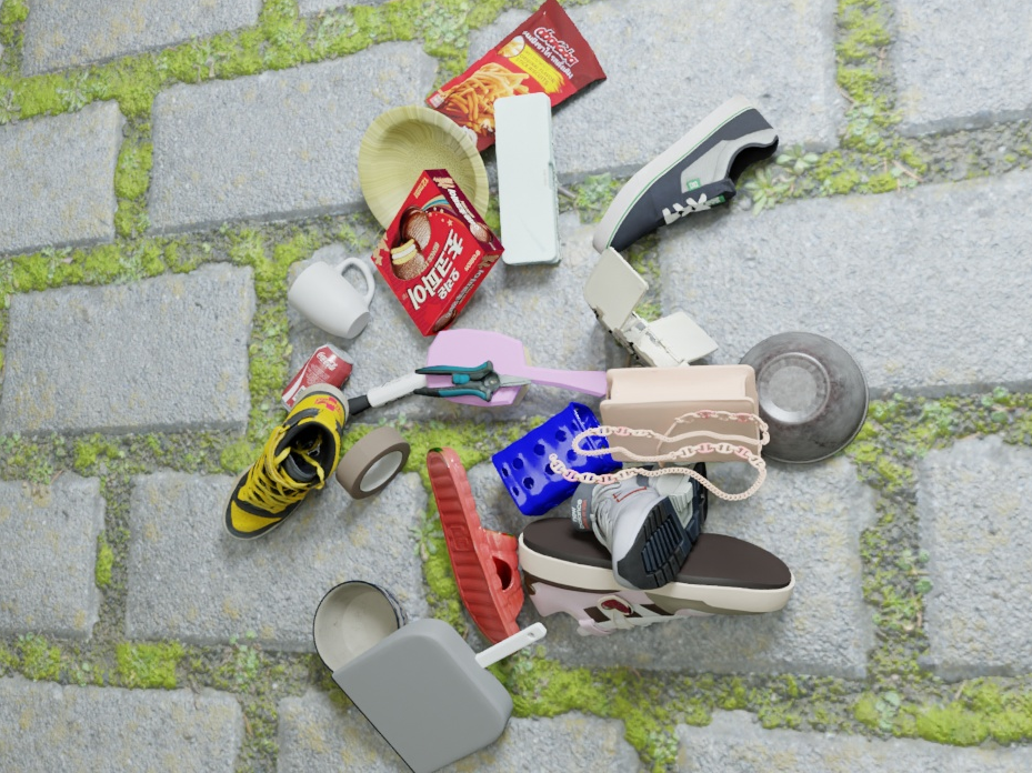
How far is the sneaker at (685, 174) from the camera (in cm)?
114.4
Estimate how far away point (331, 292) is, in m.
1.270
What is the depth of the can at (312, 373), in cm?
130.1
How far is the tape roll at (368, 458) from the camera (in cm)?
123.3
